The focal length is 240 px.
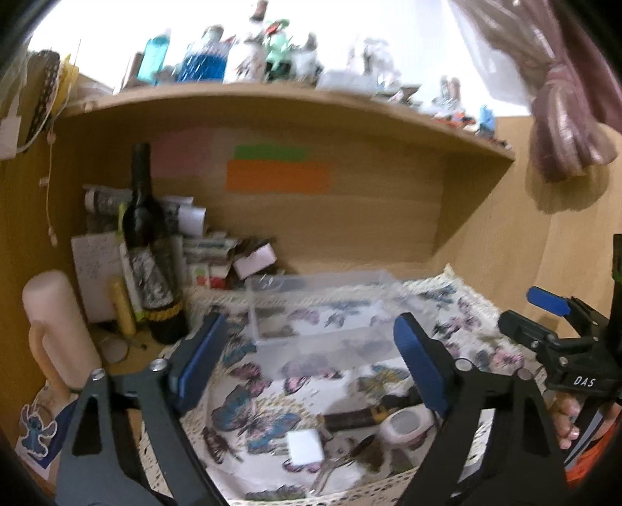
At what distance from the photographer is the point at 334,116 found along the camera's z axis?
0.968 feet

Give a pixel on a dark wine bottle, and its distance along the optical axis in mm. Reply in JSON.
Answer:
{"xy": [150, 249], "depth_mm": 254}

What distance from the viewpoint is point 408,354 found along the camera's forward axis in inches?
3.57

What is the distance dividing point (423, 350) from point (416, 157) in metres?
0.538

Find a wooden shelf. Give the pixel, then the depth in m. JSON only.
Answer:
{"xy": [296, 101], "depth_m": 0.236}

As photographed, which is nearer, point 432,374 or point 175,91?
point 432,374

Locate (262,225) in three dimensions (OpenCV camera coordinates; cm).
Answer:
(-9.7, -5.2, 47.7)

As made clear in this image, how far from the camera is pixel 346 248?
0.540m

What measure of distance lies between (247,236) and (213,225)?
7.4 cm

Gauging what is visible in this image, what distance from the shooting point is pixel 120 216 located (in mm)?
264

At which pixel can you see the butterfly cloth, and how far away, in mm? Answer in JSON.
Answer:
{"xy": [459, 311], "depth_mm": 431}

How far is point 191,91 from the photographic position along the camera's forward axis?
0.187 m

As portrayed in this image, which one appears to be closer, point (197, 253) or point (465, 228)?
point (197, 253)

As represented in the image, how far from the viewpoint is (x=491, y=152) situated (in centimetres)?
31.5

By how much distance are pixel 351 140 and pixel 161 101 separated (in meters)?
0.369

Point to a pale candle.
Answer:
[58, 331]

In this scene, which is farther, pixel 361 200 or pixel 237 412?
pixel 361 200

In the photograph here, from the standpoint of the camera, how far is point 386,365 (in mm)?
300

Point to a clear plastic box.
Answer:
[323,311]

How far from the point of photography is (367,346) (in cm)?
28.6

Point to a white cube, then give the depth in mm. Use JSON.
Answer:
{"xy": [305, 448], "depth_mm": 155}

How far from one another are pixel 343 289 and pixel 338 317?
6.7 centimetres

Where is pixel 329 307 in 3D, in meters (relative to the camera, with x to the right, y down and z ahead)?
(0.036, 0.106, 0.444)
